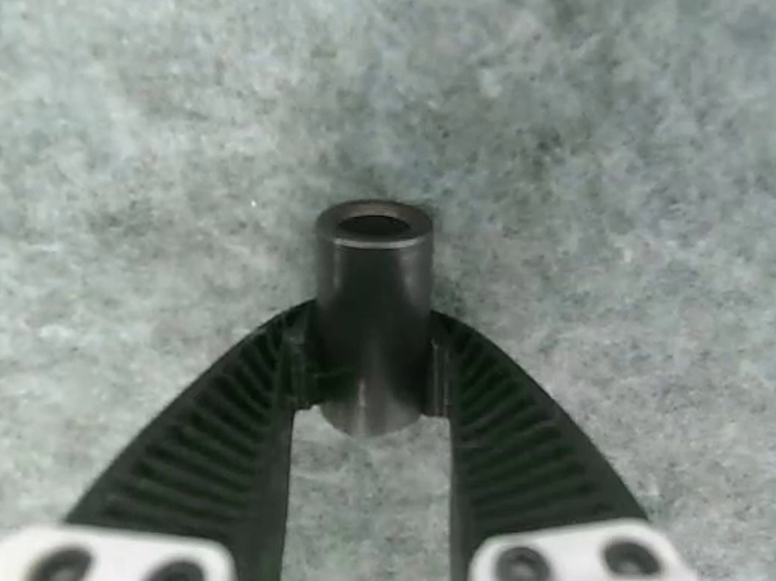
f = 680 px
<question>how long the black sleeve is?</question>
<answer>Around 3.8 cm</answer>
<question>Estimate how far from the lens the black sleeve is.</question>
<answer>Around 10.2 cm</answer>
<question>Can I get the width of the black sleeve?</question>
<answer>Around 1.8 cm</answer>
